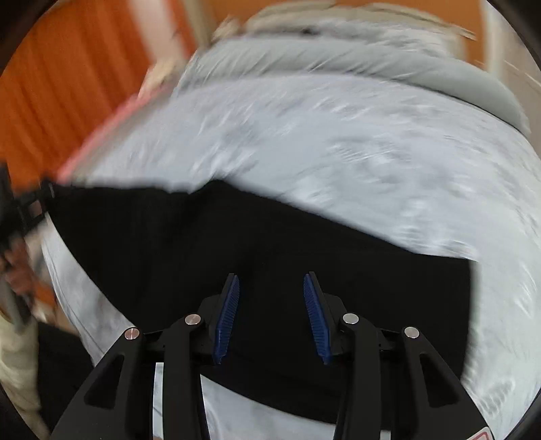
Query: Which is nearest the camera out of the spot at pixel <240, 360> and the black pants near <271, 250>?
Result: the spot at pixel <240, 360>
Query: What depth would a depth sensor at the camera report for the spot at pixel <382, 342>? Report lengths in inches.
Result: 2.6 in
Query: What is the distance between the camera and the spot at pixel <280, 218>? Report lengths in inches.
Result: 9.4 in
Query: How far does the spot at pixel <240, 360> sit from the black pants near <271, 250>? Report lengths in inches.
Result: 4.5 in
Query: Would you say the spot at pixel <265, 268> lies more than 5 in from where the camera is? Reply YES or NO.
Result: YES
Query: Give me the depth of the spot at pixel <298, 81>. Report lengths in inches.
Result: 22.8 in
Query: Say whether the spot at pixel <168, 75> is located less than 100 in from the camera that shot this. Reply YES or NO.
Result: YES
